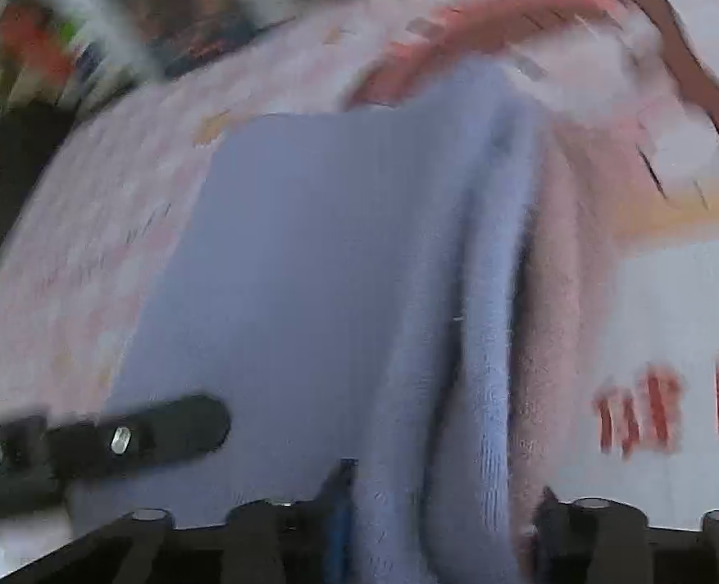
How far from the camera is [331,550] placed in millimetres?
93

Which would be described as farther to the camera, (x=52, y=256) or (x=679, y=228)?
(x=52, y=256)

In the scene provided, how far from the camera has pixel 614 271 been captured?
0.197 meters

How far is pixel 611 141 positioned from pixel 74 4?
54.3 centimetres

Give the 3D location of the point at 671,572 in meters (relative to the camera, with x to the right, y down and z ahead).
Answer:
(0.048, 0.043, 0.078)

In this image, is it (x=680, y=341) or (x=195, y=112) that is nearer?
(x=680, y=341)

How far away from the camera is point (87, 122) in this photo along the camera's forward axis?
2.232 feet

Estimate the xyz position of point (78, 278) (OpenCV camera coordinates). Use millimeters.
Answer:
(-220, -13, 442)

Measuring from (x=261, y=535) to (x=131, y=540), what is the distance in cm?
2.0

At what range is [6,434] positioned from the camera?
140 mm

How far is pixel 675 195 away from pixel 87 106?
738 millimetres

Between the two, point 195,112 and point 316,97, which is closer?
point 316,97

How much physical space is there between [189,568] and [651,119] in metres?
0.228

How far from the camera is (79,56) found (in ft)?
2.152

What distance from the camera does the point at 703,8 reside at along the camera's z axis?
23.8 centimetres

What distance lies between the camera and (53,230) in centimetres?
53.9

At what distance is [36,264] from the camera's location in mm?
521

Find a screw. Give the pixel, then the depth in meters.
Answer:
[121, 440], 0.156 meters
